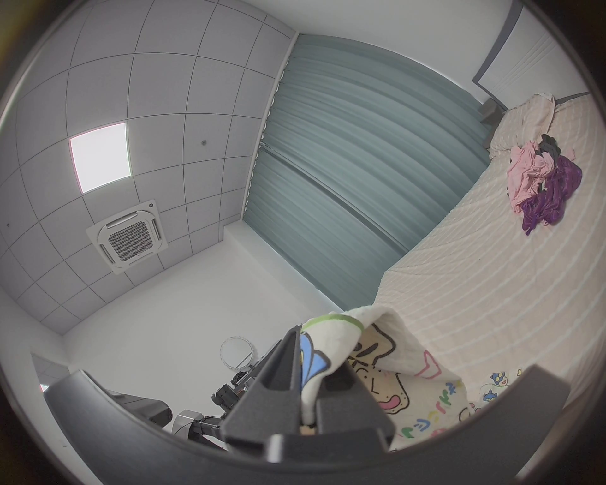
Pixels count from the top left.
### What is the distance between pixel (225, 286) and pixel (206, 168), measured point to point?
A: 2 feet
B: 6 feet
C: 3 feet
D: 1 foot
B

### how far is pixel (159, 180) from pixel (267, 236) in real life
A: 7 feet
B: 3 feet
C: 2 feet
A

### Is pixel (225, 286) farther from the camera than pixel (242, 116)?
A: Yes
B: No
A

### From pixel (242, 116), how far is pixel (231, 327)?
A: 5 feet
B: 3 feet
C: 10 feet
C

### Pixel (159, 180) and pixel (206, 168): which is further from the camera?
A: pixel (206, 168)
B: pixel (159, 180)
A

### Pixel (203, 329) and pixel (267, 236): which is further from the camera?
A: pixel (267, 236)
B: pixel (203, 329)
A

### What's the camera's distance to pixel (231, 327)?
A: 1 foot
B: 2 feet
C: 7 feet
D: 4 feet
C

